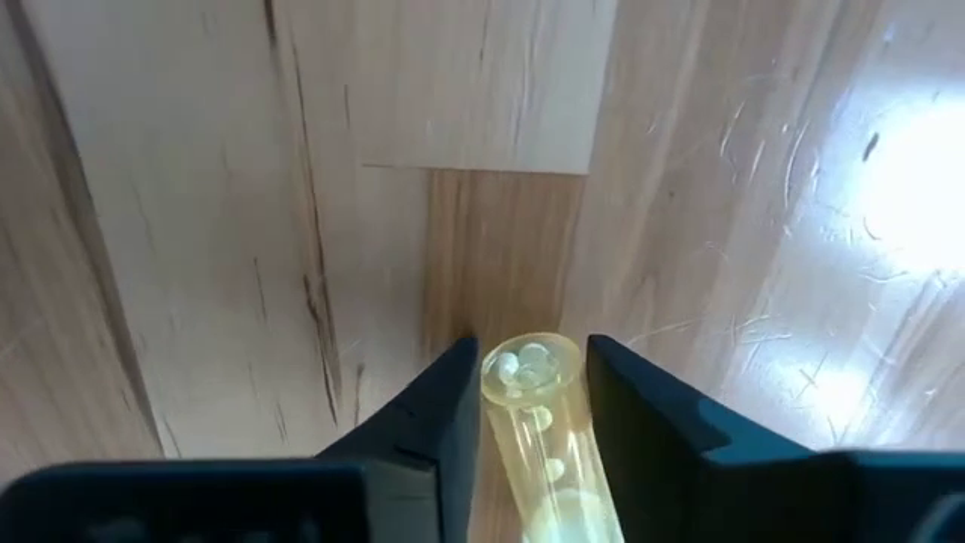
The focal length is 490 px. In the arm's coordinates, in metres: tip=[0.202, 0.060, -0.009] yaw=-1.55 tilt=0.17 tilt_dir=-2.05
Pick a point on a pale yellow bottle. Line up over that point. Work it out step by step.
Pale yellow bottle: at (534, 391)
Going straight down, the gripper lands at: (540, 356)
Offset right in the image ≈ -0.002 m
Offset up in the image ≈ -0.006 m
Image right, in the arm's axes = (cos(yaw), sin(yaw)) = (cos(-1.55), sin(-1.55)) = (0.021, -1.000)
Image up, in the arm's axes = (-sin(yaw), cos(yaw)) = (1.000, 0.021)
Move = offset right × image right + offset up × image up = -0.002 × (0.021, -1.000) + (-0.006) × (1.000, 0.021) = (-0.006, 0.002) m
Target = tip + move = (0.202, 0.060) + (-0.006, 0.002) = (0.196, 0.062) m
Distance to move = √((-0.006)² + 0.002²) = 0.006 m
Lined up before moving (within 0.02 m)? 0.006 < 0.02, so yes
